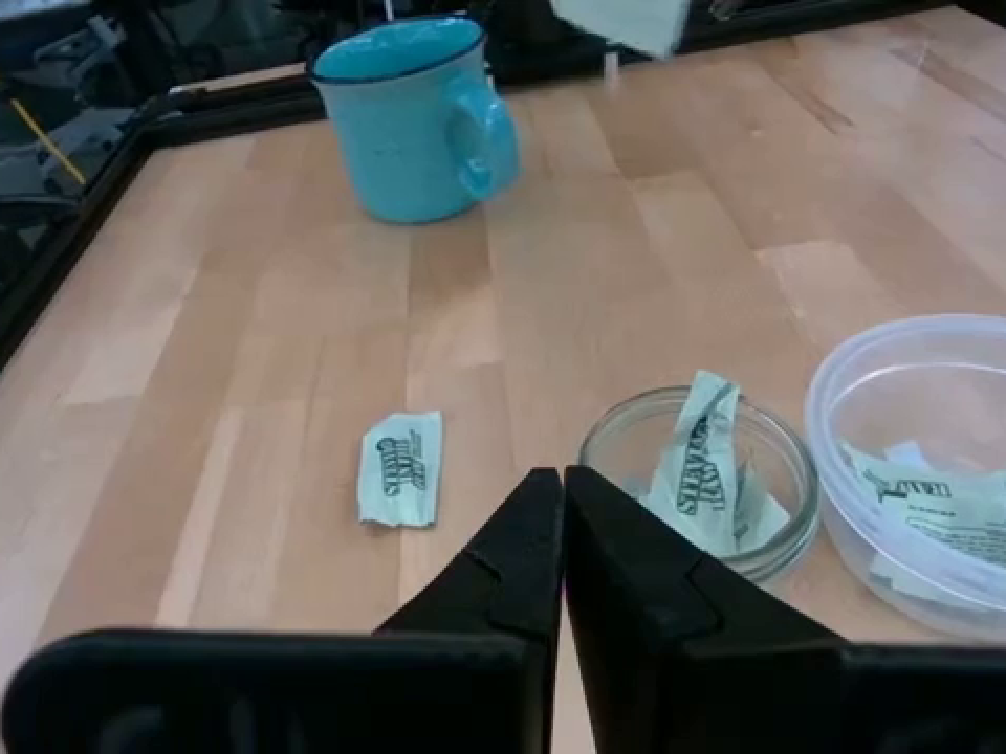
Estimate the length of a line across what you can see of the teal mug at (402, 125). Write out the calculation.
Real size ≈ 9.9 cm
Edges: (340, 146), (497, 94)
Size in the image = √((497 - 340)² + (146 - 94)²) = 165 px
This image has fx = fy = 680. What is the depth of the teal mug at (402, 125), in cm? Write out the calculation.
Depth = focal length × real size / size in the image = 680 × 9.9 / 165 = 40.8 cm
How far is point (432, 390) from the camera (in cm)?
32.1
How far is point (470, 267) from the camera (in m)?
0.391
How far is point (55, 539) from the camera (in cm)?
28.7
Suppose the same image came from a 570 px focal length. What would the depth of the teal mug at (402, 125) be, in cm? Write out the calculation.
Depth = focal length × real size / size in the image = 570 × 9.9 / 165 = 34.2 cm
